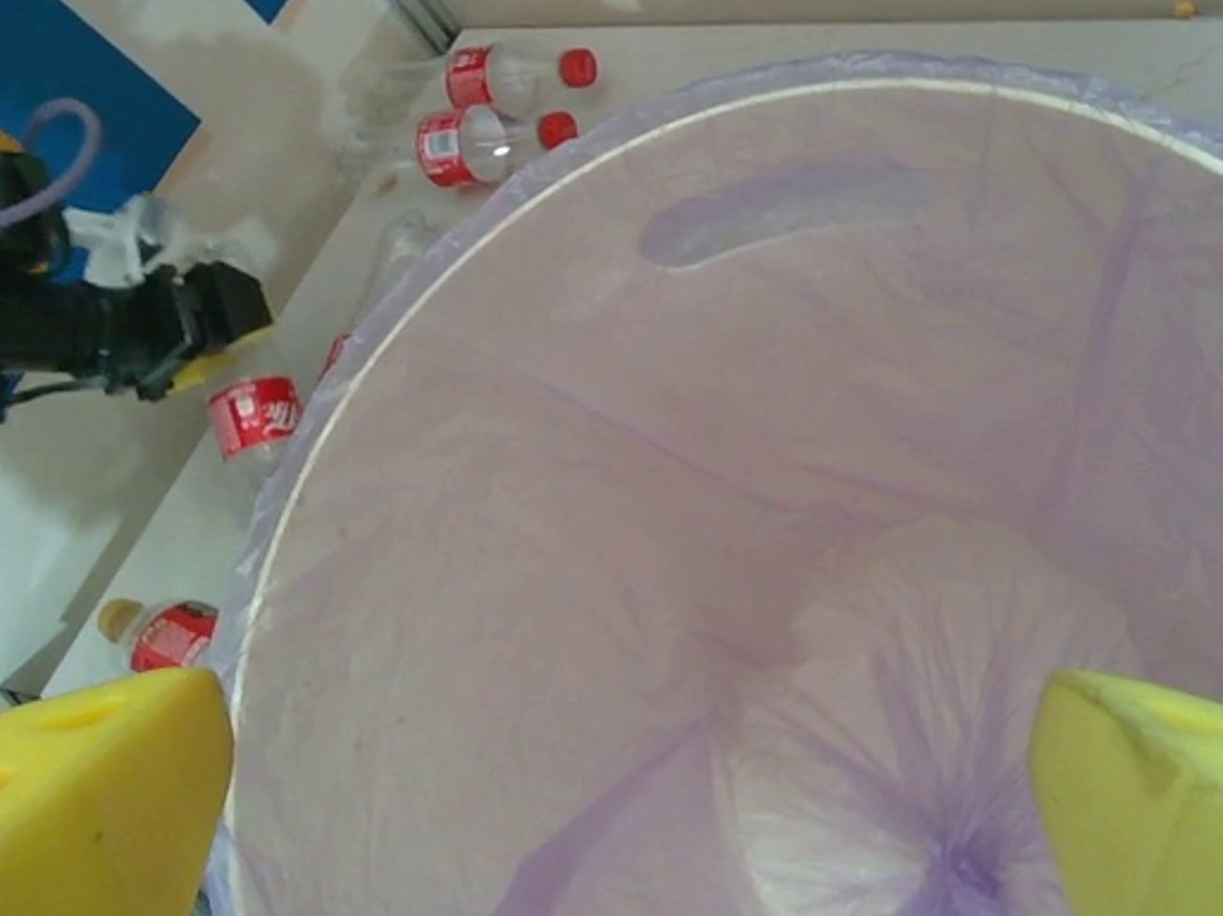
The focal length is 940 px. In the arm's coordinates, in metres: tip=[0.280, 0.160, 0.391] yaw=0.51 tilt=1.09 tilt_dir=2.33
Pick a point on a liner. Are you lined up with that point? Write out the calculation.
Liner: pixel (814, 528)
Going straight down, the gripper lands at: (1031, 910)
Error right in the picture: about -0.056 m
Error up in the picture: about 0.153 m
Picture right, in the arm's axes = (cos(yaw), sin(yaw)) = (cos(0.51), sin(0.51)) = (0.873, 0.488)
Picture up, in the arm's axes = (-sin(yaw), cos(yaw)) = (-0.488, 0.873)
Move = error right * picture right + error up * picture up = -0.056 * (0.873, 0.488) + 0.153 * (-0.488, 0.873) = (-0.124, 0.106) m
Target = tip + move = (0.280, 0.160) + (-0.124, 0.106) = (0.156, 0.266) m
Distance to move = sqrt((-0.124)^2 + 0.106^2) = 0.163 m
Lined up (within 0.02 m)? 0.163 >= 0.02, so no
